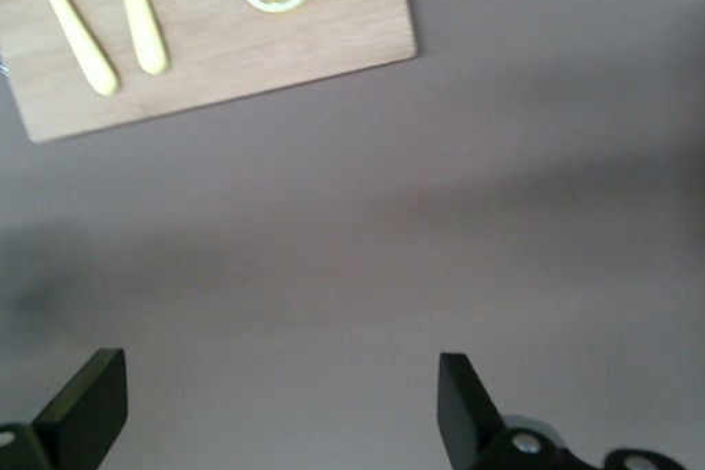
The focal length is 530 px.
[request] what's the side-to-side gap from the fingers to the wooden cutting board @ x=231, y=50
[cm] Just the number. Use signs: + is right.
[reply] -5.6
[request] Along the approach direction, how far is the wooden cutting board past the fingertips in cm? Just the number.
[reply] 25.6
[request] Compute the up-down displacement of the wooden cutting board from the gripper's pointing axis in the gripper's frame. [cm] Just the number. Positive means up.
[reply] 12.2
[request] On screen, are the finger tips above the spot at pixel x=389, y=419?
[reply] yes
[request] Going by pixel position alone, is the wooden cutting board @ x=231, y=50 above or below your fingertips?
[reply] above
